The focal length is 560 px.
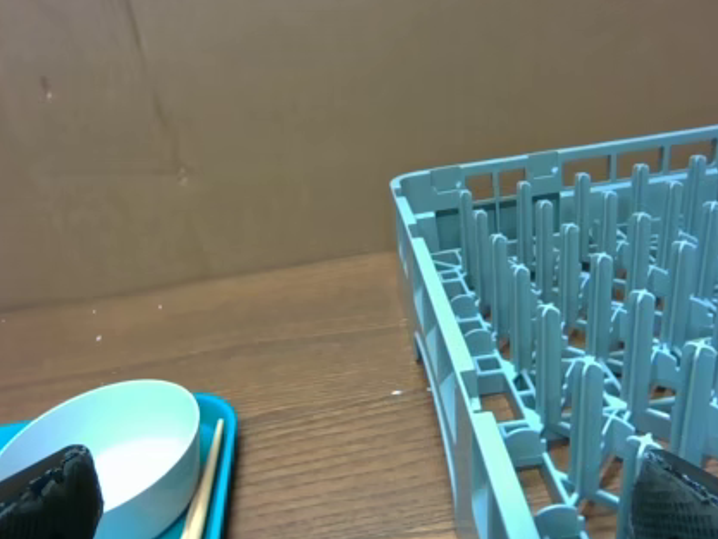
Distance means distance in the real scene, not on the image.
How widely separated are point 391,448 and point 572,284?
0.187 m

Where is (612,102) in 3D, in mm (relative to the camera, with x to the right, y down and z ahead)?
(264, -174, 578)

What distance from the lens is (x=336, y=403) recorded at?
0.400 meters

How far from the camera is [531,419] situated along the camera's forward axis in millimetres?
333

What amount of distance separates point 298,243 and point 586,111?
33.5 centimetres

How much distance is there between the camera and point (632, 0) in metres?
0.539

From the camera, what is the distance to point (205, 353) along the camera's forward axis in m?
0.488

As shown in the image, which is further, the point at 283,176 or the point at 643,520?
the point at 283,176

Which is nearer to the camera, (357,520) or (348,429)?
(357,520)

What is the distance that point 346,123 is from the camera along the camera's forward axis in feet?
1.843

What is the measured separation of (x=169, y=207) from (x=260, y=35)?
200 millimetres

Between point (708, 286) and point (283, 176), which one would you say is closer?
point (708, 286)

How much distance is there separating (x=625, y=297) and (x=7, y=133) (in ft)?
1.937

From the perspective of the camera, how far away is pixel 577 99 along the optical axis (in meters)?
0.573

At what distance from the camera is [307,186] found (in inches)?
23.19

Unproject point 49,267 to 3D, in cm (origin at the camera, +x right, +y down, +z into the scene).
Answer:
(-34.2, -0.2, 61.7)

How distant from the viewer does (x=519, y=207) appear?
49.1 centimetres
